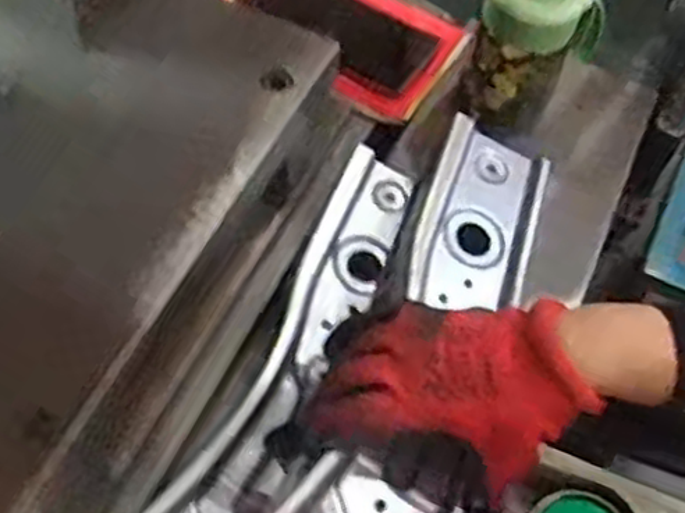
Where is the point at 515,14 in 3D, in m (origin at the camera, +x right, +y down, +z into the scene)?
(0.118, -0.165, 0.610)

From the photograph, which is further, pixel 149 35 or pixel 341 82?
pixel 341 82

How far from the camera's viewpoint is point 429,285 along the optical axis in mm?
570

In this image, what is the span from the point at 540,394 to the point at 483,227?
0.170 metres

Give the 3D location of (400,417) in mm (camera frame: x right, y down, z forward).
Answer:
(30, 82, 471)

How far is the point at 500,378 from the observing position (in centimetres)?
45.6

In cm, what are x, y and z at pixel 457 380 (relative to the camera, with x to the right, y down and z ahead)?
(5.8, 6.2, 46.1)

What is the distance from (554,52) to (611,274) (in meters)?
0.416

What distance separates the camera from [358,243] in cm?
61.6

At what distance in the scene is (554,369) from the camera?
0.457 meters

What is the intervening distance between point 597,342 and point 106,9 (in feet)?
1.090

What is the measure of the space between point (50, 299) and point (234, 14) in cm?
20.6

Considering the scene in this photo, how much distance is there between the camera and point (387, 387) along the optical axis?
471 mm

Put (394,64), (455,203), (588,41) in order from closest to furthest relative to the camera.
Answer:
(455,203), (588,41), (394,64)

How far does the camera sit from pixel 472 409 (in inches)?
17.99

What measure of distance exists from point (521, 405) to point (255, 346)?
0.237 m

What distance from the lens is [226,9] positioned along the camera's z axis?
21.82 inches

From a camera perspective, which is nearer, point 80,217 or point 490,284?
point 80,217

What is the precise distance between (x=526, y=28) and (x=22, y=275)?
14.43 inches

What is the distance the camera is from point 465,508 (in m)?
0.491

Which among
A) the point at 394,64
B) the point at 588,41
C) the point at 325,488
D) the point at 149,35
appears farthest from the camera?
the point at 394,64

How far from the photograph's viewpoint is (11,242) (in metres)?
0.497
